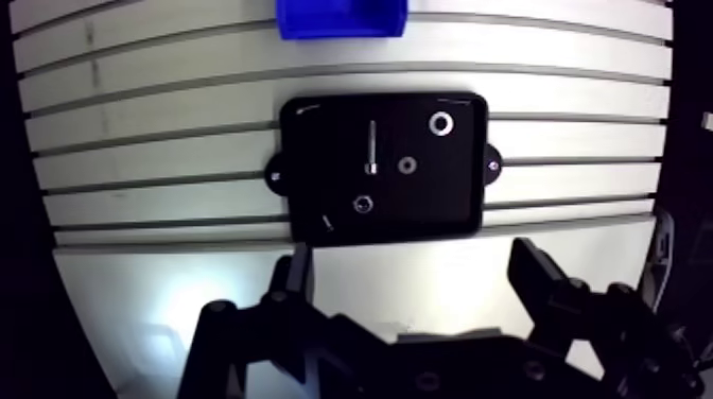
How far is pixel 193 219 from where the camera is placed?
435mm

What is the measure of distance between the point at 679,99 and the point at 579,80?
7.78 inches

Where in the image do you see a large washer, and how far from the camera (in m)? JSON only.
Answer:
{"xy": [440, 123], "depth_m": 0.386}

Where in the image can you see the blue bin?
[341,16]

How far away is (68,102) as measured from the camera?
37.8 centimetres

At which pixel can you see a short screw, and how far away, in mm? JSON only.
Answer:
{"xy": [327, 221], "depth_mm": 420}

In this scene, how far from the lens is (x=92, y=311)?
46.4 centimetres

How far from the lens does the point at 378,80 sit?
0.38m

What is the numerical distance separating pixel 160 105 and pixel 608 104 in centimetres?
49.0

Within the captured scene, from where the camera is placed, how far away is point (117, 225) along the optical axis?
1.432 feet

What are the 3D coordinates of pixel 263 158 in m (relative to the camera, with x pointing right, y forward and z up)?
(-0.078, 0.405, 0.045)

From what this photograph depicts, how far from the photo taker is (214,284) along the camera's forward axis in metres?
0.45

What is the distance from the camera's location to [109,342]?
486 millimetres

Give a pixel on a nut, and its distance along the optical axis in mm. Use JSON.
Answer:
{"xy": [364, 204], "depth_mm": 415}

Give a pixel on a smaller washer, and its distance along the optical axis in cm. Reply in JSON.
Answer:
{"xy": [406, 165], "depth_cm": 40.2}

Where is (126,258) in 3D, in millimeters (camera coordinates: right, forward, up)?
(-254, 433, -65)

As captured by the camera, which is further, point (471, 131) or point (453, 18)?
point (471, 131)

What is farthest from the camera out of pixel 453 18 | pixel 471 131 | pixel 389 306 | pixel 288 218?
pixel 389 306

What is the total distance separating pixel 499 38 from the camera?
359 millimetres

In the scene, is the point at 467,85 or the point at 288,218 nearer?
the point at 467,85

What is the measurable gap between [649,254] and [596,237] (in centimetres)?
12.6

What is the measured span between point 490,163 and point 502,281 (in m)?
0.15

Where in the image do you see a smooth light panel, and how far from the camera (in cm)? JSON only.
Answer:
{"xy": [212, 288], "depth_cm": 45.0}
